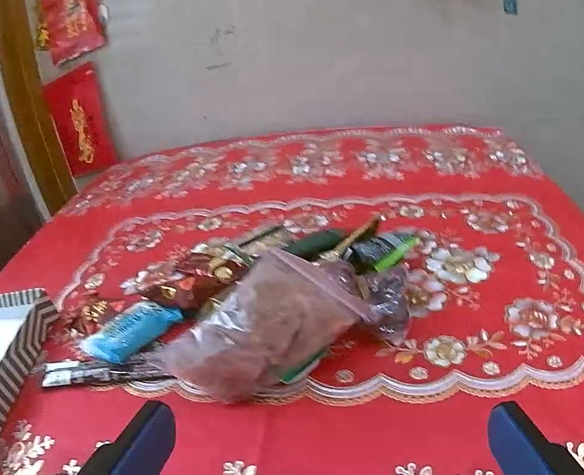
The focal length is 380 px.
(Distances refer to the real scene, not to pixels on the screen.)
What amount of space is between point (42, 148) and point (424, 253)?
2.863 ft

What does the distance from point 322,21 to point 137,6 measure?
14.74 inches

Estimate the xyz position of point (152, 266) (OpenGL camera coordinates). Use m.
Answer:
(-0.153, -0.028, -0.390)

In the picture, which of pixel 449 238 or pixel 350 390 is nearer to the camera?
pixel 350 390

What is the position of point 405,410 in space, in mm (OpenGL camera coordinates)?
(69, -106, -205)

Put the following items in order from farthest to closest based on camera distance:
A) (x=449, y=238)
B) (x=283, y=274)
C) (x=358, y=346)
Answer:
(x=449, y=238)
(x=358, y=346)
(x=283, y=274)

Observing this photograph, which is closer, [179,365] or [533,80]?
[179,365]

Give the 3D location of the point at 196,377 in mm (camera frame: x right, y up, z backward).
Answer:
(-60, -83, -213)

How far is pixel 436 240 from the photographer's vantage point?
1.147ft

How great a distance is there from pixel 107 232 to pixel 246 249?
264 millimetres

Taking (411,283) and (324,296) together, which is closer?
(324,296)

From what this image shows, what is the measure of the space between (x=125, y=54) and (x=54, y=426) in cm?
71.3

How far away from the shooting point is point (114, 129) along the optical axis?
765mm

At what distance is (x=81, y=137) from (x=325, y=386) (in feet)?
2.731

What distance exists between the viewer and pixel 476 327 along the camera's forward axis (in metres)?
0.249

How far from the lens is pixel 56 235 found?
526 millimetres

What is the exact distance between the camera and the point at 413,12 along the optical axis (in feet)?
1.855

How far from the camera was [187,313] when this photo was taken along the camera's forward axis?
301 millimetres

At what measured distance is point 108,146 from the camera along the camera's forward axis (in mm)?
771

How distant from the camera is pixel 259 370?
20.9 centimetres

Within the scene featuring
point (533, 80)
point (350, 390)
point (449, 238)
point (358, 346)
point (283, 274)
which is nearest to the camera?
point (283, 274)

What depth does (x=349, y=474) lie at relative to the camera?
17.7 centimetres

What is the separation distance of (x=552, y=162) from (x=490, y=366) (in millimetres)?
650
